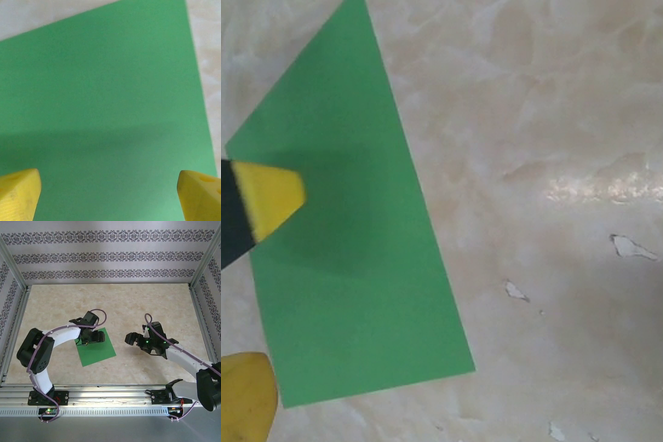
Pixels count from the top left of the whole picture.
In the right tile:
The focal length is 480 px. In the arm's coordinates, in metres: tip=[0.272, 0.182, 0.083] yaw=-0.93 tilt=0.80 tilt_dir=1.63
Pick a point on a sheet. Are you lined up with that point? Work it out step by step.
Sheet: at (344, 252)
Going straight down, the gripper lands at: (661, 299)
Gap right in the picture ~ -0.178 m
Gap up in the picture ~ -0.003 m
Picture right, in the arm's axes = (cos(yaw), sin(yaw)) = (cos(-0.93), sin(-0.93)) = (0.598, -0.802)
Picture up, in the arm's axes = (-sin(yaw), cos(yaw)) = (0.802, 0.598)
Move = gap right * picture right + gap up * picture up = -0.178 * (0.598, -0.802) + (-0.003) * (0.802, 0.598) = (-0.109, 0.141) m
New position = tip + move = (0.272, 0.182) + (-0.109, 0.141) = (0.163, 0.323) m
Distance to move = sqrt((-0.109)**2 + 0.141**2) = 0.178 m
Lined up (within 0.02 m)? 0.178 >= 0.02, so no
